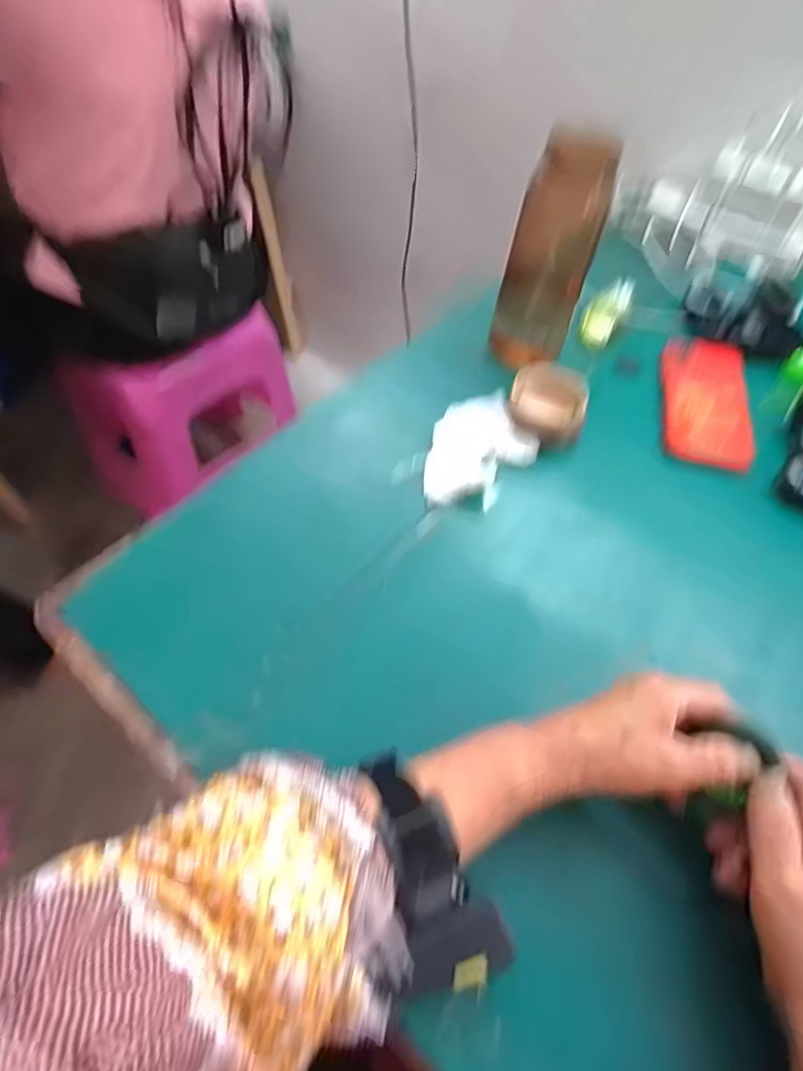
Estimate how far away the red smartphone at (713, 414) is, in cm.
53.9
